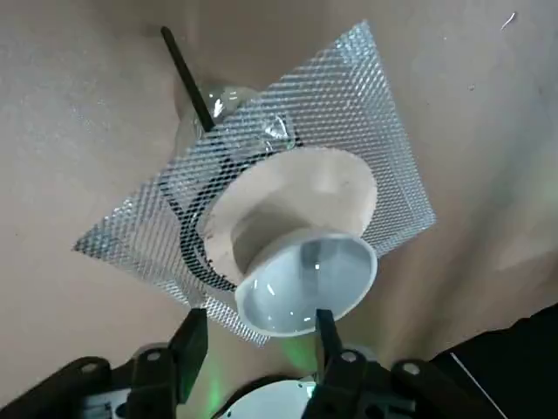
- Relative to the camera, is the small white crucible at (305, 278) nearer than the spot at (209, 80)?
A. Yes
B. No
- A.
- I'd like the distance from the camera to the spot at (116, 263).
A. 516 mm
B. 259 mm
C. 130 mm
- C.
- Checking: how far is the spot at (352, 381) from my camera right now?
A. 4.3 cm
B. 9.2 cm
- B.
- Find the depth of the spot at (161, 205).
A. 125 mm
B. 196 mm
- A.
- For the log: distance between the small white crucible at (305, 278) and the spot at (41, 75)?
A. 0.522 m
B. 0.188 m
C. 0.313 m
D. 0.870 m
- B.
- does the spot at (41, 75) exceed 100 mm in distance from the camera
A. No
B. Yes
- B.
